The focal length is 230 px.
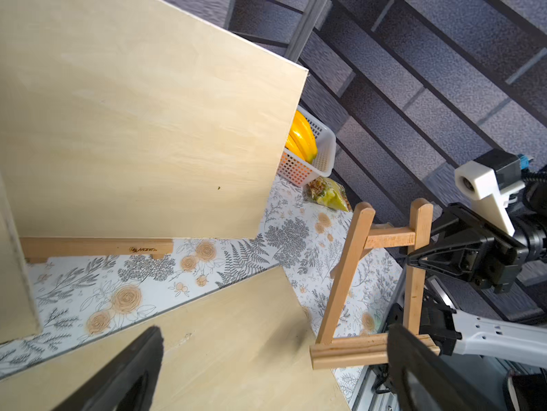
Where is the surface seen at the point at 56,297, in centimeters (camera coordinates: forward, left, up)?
(32.3, 30.5, -12.0)

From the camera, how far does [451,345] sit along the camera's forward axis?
16.98 inches

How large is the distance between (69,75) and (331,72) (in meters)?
0.698

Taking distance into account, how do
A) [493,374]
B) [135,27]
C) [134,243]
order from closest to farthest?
[135,27]
[134,243]
[493,374]

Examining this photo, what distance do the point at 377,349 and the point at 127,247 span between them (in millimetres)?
403

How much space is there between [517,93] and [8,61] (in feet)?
2.782

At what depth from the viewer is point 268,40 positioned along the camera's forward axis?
69.7cm

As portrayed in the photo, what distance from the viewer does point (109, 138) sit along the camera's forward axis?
28.1 centimetres

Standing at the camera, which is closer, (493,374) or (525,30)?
(525,30)

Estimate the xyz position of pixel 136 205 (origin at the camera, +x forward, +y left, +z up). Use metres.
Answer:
(0.334, 0.198, 0.000)

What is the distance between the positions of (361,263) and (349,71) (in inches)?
21.24

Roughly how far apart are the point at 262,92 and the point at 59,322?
409mm

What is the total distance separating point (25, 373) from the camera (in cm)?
27.3

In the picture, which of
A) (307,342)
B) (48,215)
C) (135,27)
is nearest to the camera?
(135,27)

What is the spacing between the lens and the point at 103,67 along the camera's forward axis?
248 millimetres

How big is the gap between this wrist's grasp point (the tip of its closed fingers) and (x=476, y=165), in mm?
286

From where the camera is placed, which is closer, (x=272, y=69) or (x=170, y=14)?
(x=170, y=14)

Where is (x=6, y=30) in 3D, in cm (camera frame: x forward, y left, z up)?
(20.7, 24.2, 14.8)

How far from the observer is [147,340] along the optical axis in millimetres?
88

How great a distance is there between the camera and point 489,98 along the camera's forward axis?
1.767ft

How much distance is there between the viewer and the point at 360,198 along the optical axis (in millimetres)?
824

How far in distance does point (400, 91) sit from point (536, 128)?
297 millimetres

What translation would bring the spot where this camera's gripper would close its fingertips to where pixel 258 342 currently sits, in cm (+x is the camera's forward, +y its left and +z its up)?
(31.5, 2.6, -17.7)

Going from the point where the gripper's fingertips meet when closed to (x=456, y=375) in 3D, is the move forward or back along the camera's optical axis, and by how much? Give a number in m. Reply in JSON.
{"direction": "back", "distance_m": 0.030}

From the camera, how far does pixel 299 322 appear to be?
0.466 metres

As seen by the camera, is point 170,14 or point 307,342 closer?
point 170,14

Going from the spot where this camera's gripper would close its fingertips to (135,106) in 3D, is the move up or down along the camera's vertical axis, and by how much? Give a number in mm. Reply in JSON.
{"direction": "up", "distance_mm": 162}
